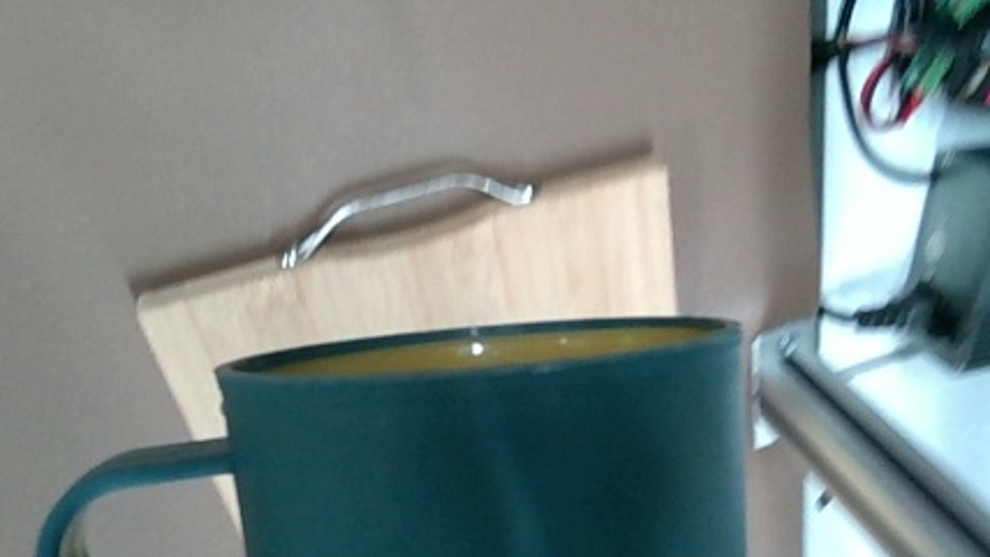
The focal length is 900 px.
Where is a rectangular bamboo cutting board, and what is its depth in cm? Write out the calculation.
Location: (588, 248)
Endpoints: (154, 352), (670, 213)
Size in pixels = √((670 - 154)² + (352 - 213)²) = 534 px
Actual size ≈ 23.7 cm
Depth = focal length × actual size / size in pixels = 900 × 23.7 / 534 = 39.9 cm
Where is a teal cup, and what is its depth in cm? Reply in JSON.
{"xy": [496, 514], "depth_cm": 10.7}
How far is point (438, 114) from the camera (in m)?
0.38
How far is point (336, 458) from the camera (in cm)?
10.9
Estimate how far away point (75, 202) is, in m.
0.35
